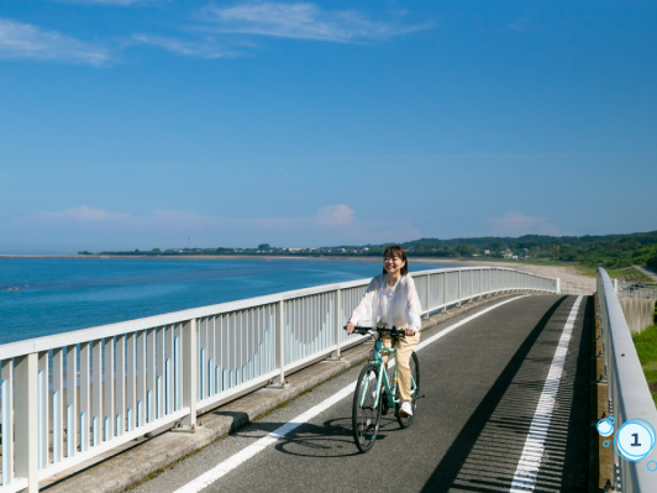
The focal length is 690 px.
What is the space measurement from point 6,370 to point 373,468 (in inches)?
115

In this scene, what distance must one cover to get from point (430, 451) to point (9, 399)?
354cm

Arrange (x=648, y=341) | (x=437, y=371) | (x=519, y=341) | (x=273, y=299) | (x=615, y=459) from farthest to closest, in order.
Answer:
(x=648, y=341) > (x=519, y=341) > (x=437, y=371) > (x=273, y=299) > (x=615, y=459)

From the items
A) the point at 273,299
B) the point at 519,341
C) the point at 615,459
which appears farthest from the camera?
the point at 519,341

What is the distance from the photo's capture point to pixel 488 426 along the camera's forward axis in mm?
7028

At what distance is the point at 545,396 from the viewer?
8.45m

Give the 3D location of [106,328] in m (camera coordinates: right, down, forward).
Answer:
(-1.71, 0.63, 5.34)

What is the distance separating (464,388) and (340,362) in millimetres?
2022

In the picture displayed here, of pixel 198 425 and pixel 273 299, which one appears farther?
pixel 273 299

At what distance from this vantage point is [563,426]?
6.99 meters

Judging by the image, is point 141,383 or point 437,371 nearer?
point 141,383

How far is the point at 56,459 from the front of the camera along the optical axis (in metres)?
4.87

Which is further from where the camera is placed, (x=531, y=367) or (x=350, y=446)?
(x=531, y=367)

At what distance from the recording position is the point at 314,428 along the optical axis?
274 inches

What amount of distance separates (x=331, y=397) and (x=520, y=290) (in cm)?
2838

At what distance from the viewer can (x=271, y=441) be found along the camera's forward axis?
255 inches

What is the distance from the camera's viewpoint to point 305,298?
31.4ft

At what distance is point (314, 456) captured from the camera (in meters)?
6.01

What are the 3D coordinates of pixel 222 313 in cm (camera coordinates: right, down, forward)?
(-110, 70, 722)

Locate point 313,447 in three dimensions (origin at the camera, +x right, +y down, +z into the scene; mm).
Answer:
(-140, 1816, 6260)

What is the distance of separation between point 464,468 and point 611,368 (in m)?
1.42

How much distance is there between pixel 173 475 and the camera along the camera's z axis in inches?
217

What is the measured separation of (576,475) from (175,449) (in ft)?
10.7
